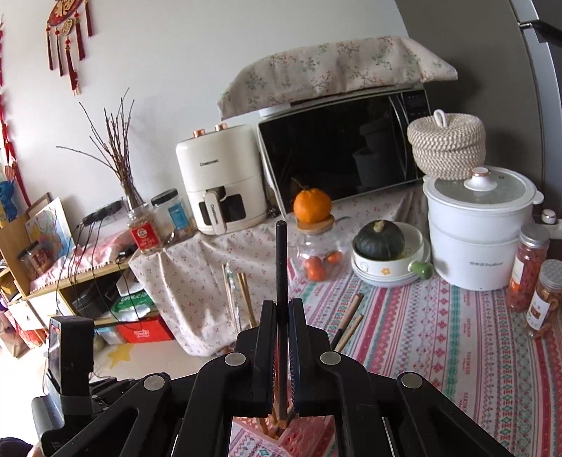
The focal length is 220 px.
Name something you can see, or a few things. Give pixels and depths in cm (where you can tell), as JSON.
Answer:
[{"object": "green squash", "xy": [382, 249], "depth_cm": 47.4}, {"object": "black chopstick", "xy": [281, 260]}, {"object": "white pot", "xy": [481, 229], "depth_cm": 32.2}, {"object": "pink holder", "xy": [299, 436], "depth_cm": 22.3}, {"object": "microwave", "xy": [344, 148], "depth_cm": 60.9}]

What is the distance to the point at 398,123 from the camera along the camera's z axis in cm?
57.6

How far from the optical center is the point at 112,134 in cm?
82.1

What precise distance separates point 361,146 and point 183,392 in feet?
2.143

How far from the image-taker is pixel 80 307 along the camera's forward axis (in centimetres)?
81.3

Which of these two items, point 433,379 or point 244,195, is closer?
point 433,379

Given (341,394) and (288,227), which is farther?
(288,227)

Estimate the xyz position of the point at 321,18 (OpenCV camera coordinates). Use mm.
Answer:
(152, -829, 709)

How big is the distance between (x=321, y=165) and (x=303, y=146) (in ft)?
0.217

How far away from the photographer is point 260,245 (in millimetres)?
759

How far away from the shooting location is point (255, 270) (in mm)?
790

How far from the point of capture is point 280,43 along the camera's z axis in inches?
29.81

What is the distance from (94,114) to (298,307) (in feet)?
3.972

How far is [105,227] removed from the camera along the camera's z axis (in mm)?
976

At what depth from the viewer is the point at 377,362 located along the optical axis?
353 millimetres

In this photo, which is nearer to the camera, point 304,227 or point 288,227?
point 304,227

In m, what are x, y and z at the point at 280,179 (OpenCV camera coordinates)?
(-0.003, -0.143, 0.634)

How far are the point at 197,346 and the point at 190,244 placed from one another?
36.2cm
